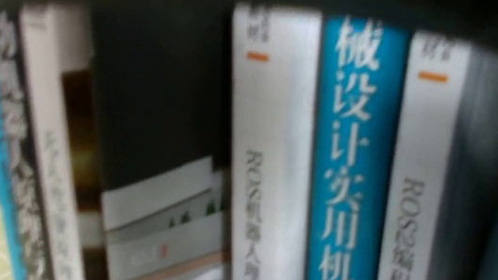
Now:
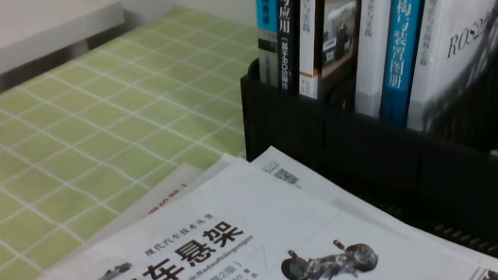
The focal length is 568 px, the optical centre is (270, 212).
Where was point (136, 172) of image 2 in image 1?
out of view
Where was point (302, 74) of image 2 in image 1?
out of view
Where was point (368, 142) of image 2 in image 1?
out of view
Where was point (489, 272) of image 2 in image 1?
out of view
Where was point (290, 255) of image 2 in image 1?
out of view
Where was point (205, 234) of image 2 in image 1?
out of view
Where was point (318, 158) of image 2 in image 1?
out of view
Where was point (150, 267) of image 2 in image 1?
out of view
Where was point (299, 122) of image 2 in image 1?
out of view
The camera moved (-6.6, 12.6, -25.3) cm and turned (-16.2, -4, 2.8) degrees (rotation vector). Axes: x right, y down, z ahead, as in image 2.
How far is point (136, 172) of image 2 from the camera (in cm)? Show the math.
Match in image 1: out of view, so can't triangulate
Estimated depth ≈ 51.7 cm
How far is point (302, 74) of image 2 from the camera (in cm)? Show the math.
Match in image 1: out of view, so can't triangulate
Estimated depth ≈ 44.2 cm
